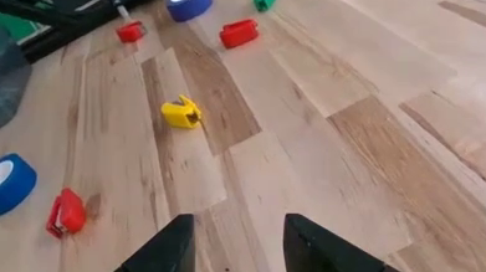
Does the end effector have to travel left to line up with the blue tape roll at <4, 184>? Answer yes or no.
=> Yes.
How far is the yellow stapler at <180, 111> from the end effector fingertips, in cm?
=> Roughly 25.2 cm.
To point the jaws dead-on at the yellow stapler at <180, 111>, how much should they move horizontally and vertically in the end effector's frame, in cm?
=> 3.3 cm to the left, 2.8 cm down.
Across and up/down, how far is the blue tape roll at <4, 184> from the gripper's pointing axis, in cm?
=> 20.2 cm to the left, 9.9 cm down.
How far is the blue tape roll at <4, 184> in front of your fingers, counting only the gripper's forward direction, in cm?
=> 25.0 cm.
